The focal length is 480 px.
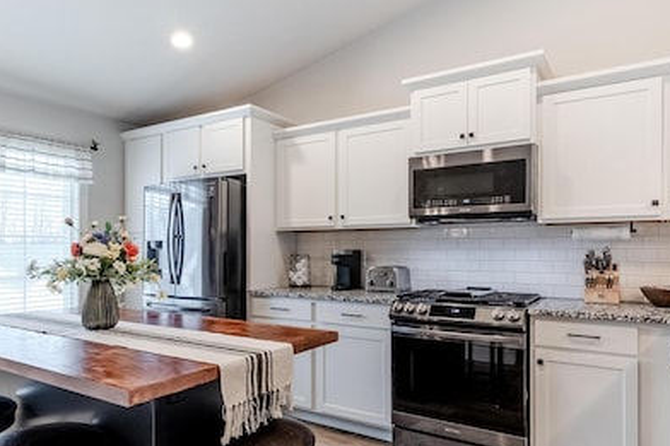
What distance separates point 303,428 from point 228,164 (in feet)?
8.59

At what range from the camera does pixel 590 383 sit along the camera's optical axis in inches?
95.5

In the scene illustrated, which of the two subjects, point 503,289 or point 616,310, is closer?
point 616,310

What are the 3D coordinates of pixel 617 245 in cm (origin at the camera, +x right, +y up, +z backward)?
(169, -14, -293)

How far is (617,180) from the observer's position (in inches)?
105

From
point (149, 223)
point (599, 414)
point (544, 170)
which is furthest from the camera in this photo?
point (149, 223)

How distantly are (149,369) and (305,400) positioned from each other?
87.0 inches

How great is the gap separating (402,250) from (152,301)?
2.22 m

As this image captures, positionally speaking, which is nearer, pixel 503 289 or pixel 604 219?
pixel 604 219

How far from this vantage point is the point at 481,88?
9.71 feet

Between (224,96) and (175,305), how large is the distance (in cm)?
190

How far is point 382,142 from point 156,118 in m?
2.44

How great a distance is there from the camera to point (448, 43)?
3.57 m

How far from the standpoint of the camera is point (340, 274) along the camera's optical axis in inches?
146

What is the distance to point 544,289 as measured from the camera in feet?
10.2

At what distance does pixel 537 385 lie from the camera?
2549 millimetres

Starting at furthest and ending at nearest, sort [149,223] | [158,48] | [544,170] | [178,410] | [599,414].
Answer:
[149,223], [158,48], [544,170], [599,414], [178,410]

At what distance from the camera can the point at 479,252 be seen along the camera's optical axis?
3.35 m

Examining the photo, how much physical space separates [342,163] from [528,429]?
6.97ft

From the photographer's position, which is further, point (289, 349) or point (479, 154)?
point (479, 154)

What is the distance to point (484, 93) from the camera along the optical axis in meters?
2.95

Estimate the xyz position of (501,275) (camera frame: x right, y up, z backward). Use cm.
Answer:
(112, -36, -327)

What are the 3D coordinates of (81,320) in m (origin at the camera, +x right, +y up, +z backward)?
(-1.16, -0.45, -2.16)
